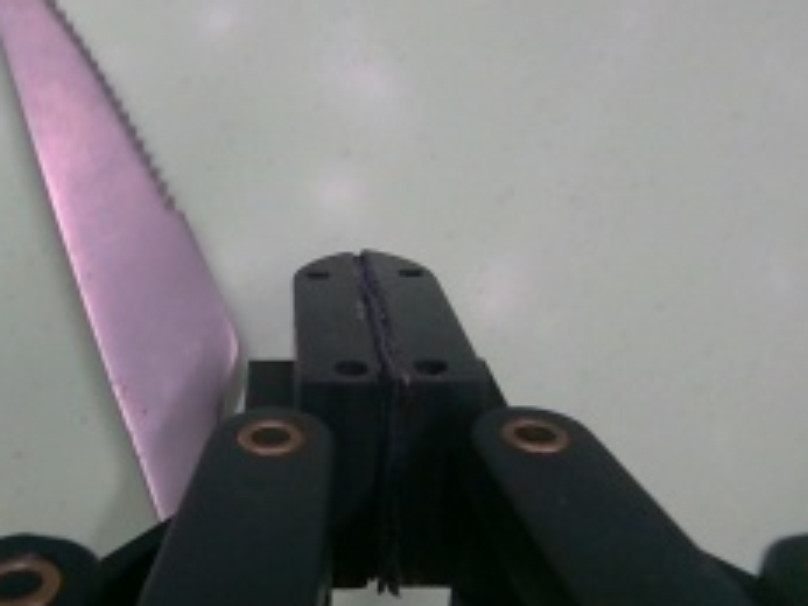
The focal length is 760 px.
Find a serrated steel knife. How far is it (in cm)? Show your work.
Location: (152, 299)
Edges: (58, 227), (167, 190)
Size in the image = sqrt((167 - 58)^2 + (227 - 190)^2) = 115 px
True size: about 2.0 cm
Depth = focal length * true size / size in the image = 760 * 2.0 / 115 = 13.2 cm
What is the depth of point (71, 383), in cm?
12.1
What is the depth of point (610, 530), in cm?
6.1
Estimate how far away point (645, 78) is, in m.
0.162
